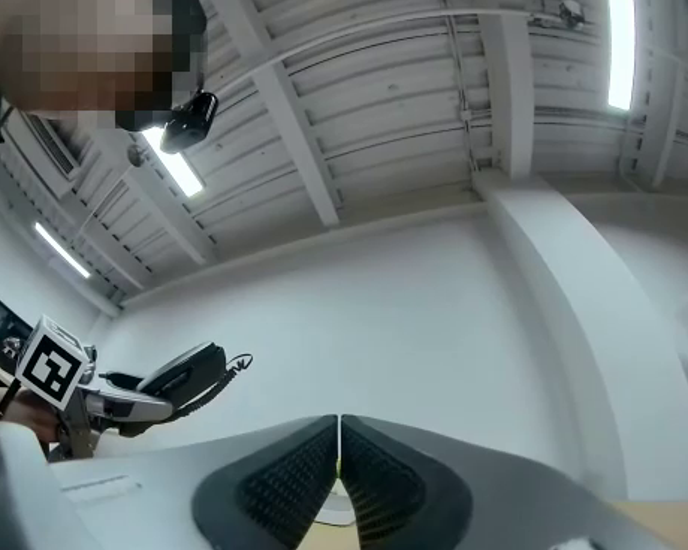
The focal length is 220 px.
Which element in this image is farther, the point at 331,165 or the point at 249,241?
the point at 249,241

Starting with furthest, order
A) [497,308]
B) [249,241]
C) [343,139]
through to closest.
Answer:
[249,241] → [343,139] → [497,308]

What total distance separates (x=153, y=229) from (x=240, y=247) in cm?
127.5

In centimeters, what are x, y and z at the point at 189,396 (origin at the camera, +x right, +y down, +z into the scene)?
(-21.3, 16.0, 24.4)

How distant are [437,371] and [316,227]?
1.475 meters

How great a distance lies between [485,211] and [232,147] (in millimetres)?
2055

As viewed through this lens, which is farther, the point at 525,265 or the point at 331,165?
the point at 331,165

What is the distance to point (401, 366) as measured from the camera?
41.17 inches

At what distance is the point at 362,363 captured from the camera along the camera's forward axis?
112.8cm

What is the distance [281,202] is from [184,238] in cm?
109.2

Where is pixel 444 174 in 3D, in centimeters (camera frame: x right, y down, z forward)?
(81.1, -83.7, 170.9)

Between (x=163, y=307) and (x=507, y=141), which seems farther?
(x=163, y=307)

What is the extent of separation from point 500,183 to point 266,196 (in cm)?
190.1

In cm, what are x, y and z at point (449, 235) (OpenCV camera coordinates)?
(73.6, -29.1, 151.1)

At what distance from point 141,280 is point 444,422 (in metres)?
4.041

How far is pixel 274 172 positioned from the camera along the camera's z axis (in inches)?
72.01

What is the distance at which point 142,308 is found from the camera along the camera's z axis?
266.2 centimetres

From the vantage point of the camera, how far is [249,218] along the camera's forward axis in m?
2.156

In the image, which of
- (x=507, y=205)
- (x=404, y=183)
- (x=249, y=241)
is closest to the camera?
(x=507, y=205)

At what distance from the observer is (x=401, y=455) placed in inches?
2.38

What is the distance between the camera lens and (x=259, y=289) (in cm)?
184.3

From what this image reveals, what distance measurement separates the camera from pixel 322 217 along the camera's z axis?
1814mm

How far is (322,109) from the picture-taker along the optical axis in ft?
4.876
